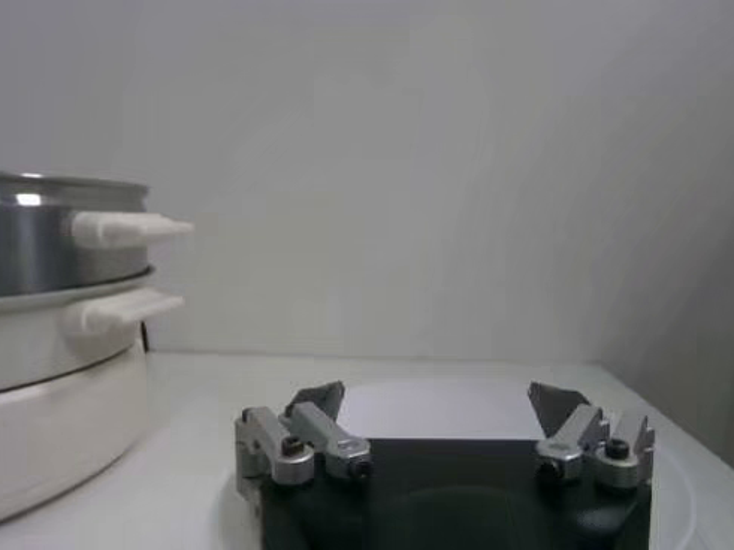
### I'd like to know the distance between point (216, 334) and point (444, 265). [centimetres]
33.7 centimetres.

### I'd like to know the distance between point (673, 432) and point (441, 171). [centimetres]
41.0 centimetres.

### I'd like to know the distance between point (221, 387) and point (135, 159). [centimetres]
33.7 centimetres.

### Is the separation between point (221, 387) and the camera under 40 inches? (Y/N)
Y.

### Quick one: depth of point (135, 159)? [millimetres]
691 millimetres.

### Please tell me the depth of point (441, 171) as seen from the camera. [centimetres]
65.4 centimetres.

